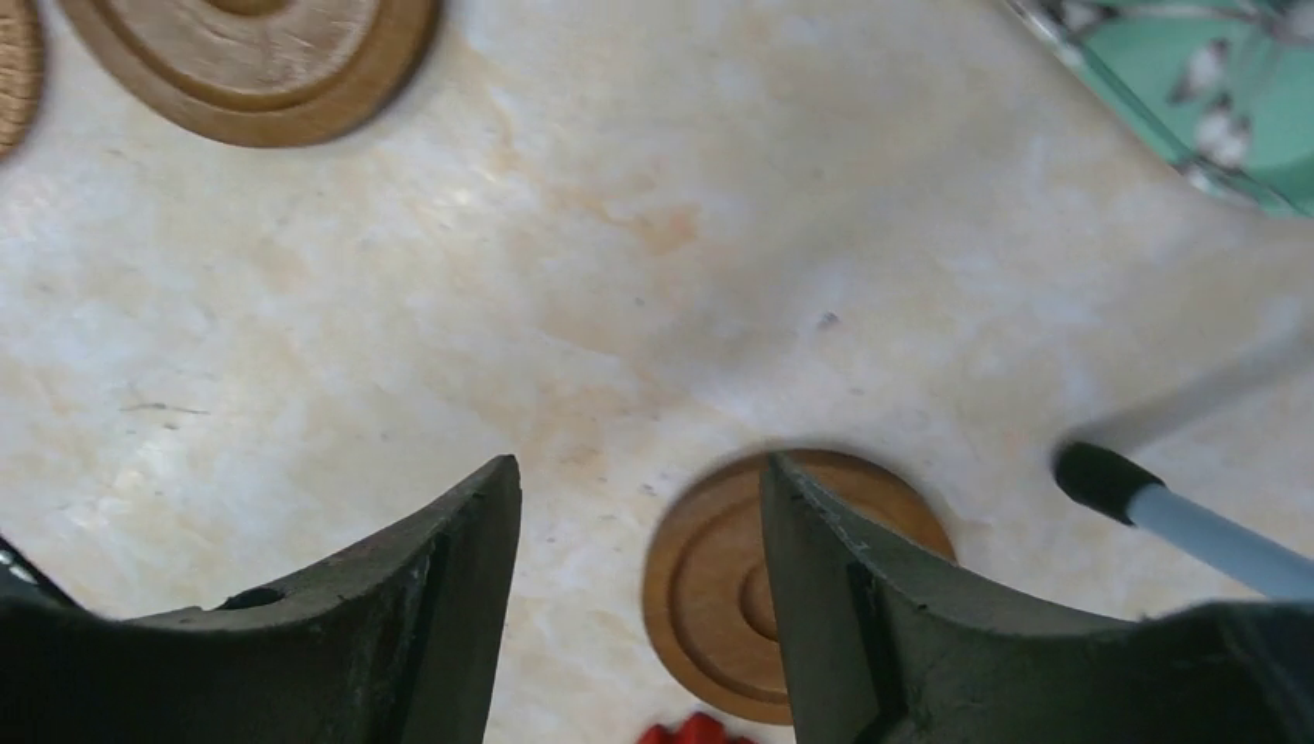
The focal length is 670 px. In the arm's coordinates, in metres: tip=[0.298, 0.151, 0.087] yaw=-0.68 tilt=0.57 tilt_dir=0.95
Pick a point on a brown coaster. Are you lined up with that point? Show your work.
Brown coaster: at (708, 613)
Spot straight below the gripper: (652, 372)
Offset right in the image ≈ 0.021 m
Offset up in the image ≈ -0.088 m
Image right, in the arm's axes = (cos(yaw), sin(yaw)) = (cos(-0.68), sin(-0.68)) = (0.778, -0.629)
Image up, in the arm's axes = (-sin(yaw), cos(yaw)) = (0.629, 0.778)
Move = offset right * image right + offset up * image up = 0.021 * (0.778, -0.629) + (-0.088) * (0.629, 0.778) = (-0.039, -0.082) m
Goal = tip + move = (0.298, 0.151) + (-0.039, -0.082) = (0.259, 0.069) m
Distance to move = sqrt((-0.039)^2 + (-0.082)^2) = 0.091 m
Lined up (within 0.02 m)? 0.091 >= 0.02, so no
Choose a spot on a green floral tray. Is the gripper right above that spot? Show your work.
Green floral tray: at (1197, 65)
Spot straight below the gripper: (652, 372)
Offset right in the image ≈ 0.145 m
Offset up in the image ≈ 0.091 m
Image right, in the arm's axes = (cos(yaw), sin(yaw)) = (cos(-0.68), sin(-0.68)) = (0.778, -0.629)
Image up, in the arm's axes = (-sin(yaw), cos(yaw)) = (0.629, 0.778)
Move = offset right * image right + offset up * image up = 0.145 * (0.778, -0.629) + 0.091 * (0.629, 0.778) = (0.170, -0.020) m
Goal = tip + move = (0.298, 0.151) + (0.170, -0.020) = (0.468, 0.131) m
Distance to move = sqrt(0.170^2 + (-0.020)^2) = 0.171 m
Lined up (within 0.02 m)? 0.171 >= 0.02, so no
